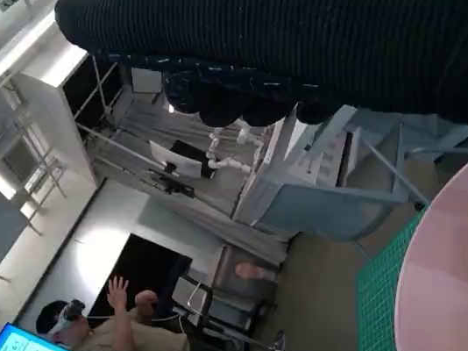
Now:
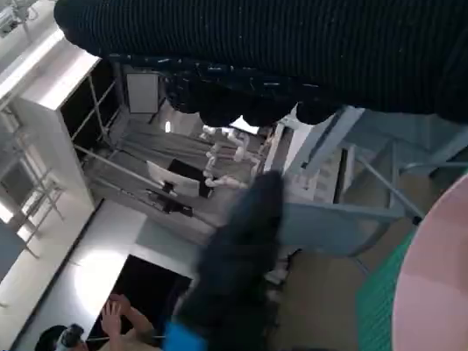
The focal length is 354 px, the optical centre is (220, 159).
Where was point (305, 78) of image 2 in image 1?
on the gripper
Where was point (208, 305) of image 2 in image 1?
moved
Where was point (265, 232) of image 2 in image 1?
moved
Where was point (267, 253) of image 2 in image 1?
moved
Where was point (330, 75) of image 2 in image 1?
on the gripper
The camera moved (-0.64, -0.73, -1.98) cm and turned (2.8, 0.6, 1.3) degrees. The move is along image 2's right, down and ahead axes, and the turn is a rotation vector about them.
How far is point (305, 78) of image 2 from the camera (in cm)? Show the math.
Same point in image 1: it moves with the camera, so can't triangulate
Depth by eye ≈ 7.7 cm
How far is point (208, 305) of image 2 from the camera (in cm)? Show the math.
Same point in image 1: it moved, so can't triangulate
Depth by eye ≈ 15.4 cm
